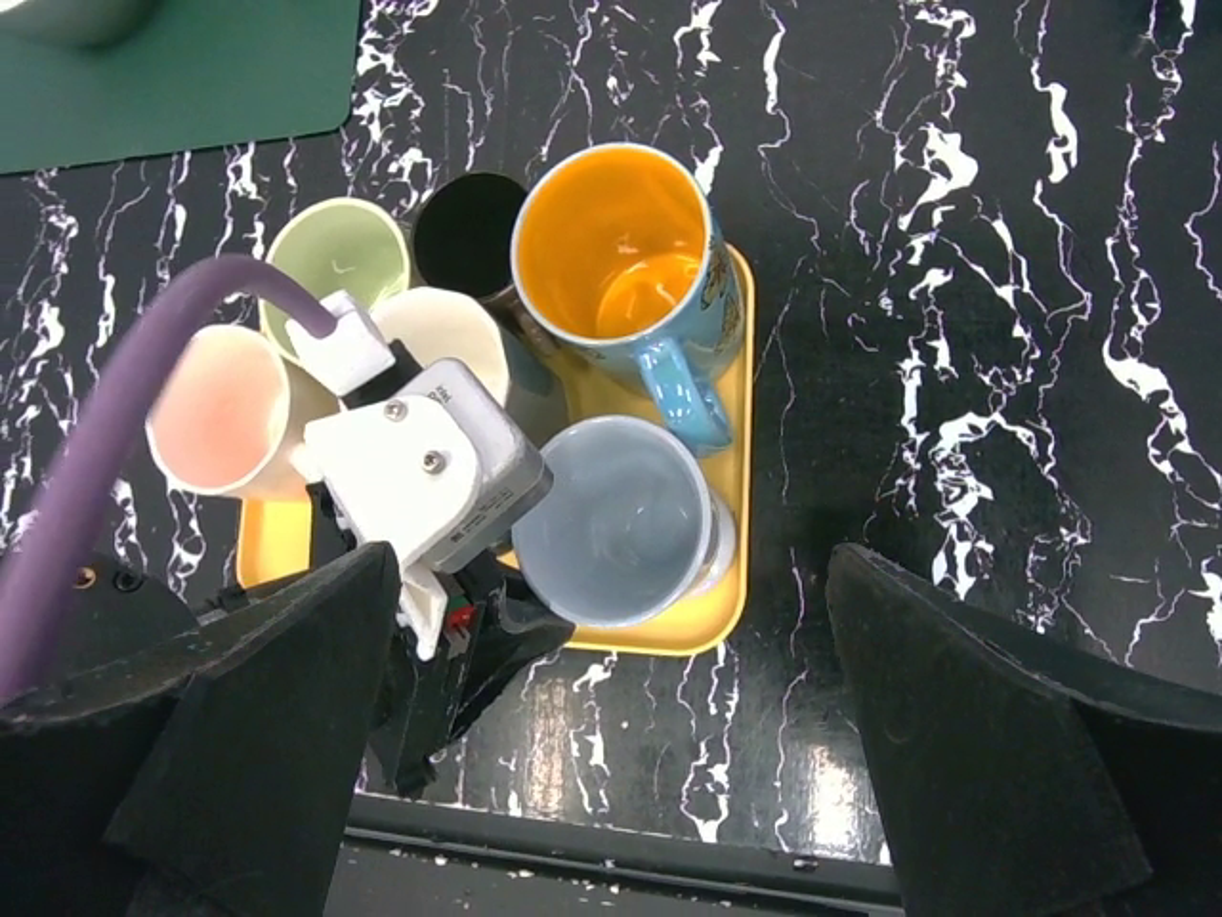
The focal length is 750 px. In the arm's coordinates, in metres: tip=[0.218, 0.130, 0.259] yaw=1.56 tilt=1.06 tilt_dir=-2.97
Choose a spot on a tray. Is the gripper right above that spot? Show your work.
Tray: at (724, 616)
Spot straight below the gripper: (761, 580)
Offset right in the picture ≈ -0.018 m
Offset up in the picture ≈ -0.017 m
Picture right, in the arm's axes = (cos(yaw), sin(yaw)) = (cos(1.56), sin(1.56)) = (0.011, 1.000)
Picture up, in the arm's axes = (-sin(yaw), cos(yaw)) = (-1.000, 0.011)
Move = offset right × picture right + offset up × picture up = -0.018 × (0.011, 1.000) + (-0.017) × (-1.000, 0.011) = (0.017, -0.018) m
Target = tip + move = (0.218, 0.130) + (0.017, -0.018) = (0.235, 0.112) m
Distance to move = √(0.017² + (-0.018)²) = 0.025 m
Lined up (within 0.02 m)? 0.025 ≥ 0.02, so no
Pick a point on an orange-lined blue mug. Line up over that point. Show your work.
Orange-lined blue mug: at (615, 249)
Spot straight below the gripper: (761, 580)
Offset right in the picture ≈ -0.061 m
Offset up in the picture ≈ 0.165 m
Picture right, in the arm's axes = (cos(yaw), sin(yaw)) = (cos(1.56), sin(1.56)) = (0.011, 1.000)
Picture up, in the arm's axes = (-sin(yaw), cos(yaw)) = (-1.000, 0.011)
Move = offset right × picture right + offset up × picture up = -0.061 × (0.011, 1.000) + 0.165 × (-1.000, 0.011) = (-0.166, -0.059) m
Target = tip + move = (0.218, 0.130) + (-0.166, -0.059) = (0.052, 0.071) m
Distance to move = √((-0.166)² + (-0.059)²) = 0.176 m
Lined up before moving (within 0.02 m)? 0.176 ≥ 0.02, so no
